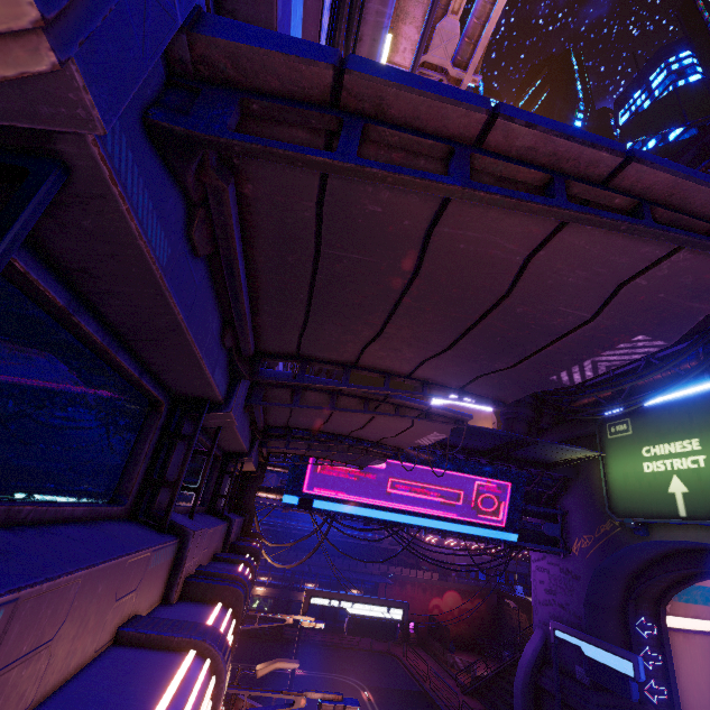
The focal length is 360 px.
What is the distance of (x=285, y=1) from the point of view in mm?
3586

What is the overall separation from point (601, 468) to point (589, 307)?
21.7 metres

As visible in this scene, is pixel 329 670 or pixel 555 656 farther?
pixel 329 670

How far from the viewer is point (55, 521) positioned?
2654 millimetres

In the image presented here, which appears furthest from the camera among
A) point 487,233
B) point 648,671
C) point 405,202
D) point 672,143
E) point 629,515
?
point 672,143

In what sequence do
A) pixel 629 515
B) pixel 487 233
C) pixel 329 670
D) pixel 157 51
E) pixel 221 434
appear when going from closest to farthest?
pixel 157 51
pixel 487 233
pixel 221 434
pixel 629 515
pixel 329 670

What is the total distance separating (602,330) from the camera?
139 inches

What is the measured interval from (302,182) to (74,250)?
4.60ft

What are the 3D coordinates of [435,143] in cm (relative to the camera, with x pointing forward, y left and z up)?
(207, -47, 122)

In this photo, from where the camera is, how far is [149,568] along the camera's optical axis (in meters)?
3.36

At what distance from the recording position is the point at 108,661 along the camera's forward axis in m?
2.55

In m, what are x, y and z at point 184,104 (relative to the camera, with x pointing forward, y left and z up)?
(1.81, 0.85, 1.26)

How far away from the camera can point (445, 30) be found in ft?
34.2

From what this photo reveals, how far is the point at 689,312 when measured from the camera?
3.08 metres

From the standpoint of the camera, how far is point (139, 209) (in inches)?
72.7

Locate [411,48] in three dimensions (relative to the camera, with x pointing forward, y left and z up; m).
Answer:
(6.20, -0.97, 5.29)

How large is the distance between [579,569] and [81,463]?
86.9 feet

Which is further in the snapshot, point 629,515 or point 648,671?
point 648,671

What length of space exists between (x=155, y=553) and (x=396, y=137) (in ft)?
13.3

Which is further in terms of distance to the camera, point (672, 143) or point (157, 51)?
point (672, 143)

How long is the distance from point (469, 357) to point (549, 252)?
6.41 ft

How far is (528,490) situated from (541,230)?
25500mm

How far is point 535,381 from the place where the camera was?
190 inches
